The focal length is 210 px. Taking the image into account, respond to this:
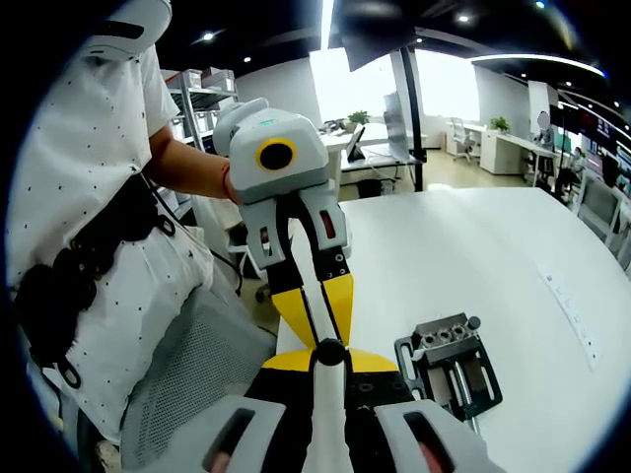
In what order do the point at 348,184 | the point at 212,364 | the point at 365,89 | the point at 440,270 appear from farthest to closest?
the point at 365,89 > the point at 348,184 > the point at 440,270 > the point at 212,364

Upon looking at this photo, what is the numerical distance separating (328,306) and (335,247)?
42 mm

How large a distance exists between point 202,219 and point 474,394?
3.608 feet

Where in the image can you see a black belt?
[109,227]

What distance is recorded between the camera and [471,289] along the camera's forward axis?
0.32 meters

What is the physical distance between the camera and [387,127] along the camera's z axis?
0.79 metres

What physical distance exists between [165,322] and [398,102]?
81.2 cm

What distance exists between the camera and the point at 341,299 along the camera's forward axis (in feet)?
0.44

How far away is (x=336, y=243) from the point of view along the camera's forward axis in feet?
0.49

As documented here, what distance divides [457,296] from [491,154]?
360.4 cm

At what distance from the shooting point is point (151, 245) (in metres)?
0.17

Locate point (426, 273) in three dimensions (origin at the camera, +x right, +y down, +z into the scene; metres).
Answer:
(0.202, 0.048, 0.378)

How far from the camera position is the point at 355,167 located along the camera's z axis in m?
0.69

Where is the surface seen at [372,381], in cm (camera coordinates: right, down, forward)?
(2.0, 5.5, 7.2)

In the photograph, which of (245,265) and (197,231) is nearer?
(197,231)

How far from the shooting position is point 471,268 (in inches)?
14.06

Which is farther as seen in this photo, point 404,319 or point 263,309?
point 263,309

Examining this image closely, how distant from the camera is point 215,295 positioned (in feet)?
0.94
